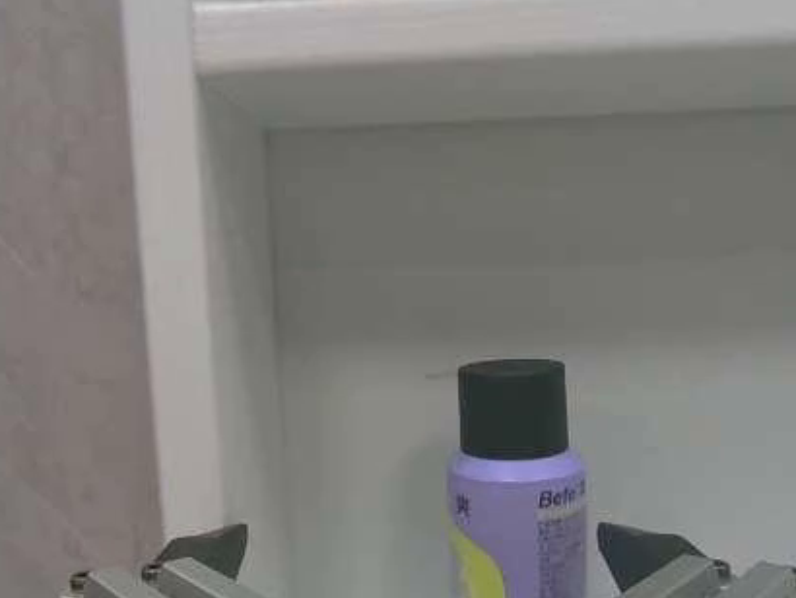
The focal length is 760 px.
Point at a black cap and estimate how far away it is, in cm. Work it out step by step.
Location: (515, 402)
Endpoints: (461, 409), (565, 409)
Size in the image = 565 - 461 = 104 px
Physical size ≈ 3.2 cm
Depth = focal length × physical size / size in the image = 760 × 3.2 / 104 = 23.4 cm
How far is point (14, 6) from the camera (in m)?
0.28
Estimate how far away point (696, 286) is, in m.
0.28
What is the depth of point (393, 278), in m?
0.28
